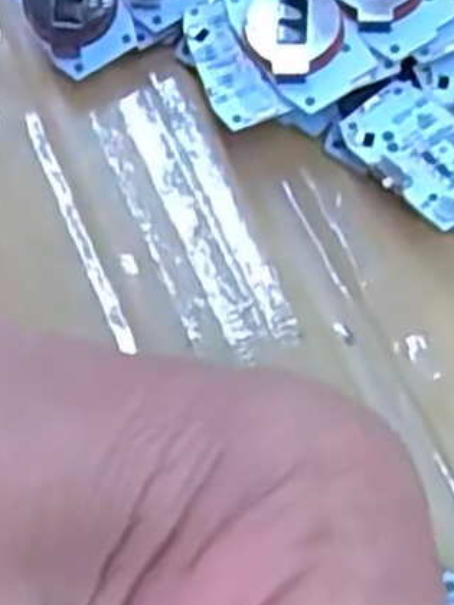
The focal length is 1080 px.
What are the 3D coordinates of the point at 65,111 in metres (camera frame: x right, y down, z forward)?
(-0.033, -0.039, 0.216)

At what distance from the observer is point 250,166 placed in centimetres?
21.0

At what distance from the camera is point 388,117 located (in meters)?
0.197

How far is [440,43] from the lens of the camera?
19.6 cm

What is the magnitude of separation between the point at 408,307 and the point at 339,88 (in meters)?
0.042

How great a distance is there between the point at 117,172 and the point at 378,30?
0.058m

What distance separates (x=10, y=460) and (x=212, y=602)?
0.077 feet

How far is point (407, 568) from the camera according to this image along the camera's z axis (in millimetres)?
111

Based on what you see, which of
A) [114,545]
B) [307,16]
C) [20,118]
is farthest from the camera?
[20,118]

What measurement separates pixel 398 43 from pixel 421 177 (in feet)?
0.084

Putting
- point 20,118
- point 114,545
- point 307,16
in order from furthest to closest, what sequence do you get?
point 20,118
point 307,16
point 114,545

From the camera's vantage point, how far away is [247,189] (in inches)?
8.24

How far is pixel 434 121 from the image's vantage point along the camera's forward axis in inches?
7.70

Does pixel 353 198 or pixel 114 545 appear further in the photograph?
pixel 353 198

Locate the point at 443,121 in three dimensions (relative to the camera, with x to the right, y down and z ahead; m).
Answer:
(0.039, -0.033, 0.195)

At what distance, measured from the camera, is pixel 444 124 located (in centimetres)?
19.5

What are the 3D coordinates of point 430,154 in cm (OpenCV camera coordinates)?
(3.6, -2.6, 19.2)

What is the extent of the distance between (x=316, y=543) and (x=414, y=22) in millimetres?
118

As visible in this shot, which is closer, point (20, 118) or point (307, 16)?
point (307, 16)

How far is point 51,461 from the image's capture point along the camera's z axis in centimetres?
10.8

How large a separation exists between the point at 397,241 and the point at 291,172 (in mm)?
24

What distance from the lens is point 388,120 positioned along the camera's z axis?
0.197 meters
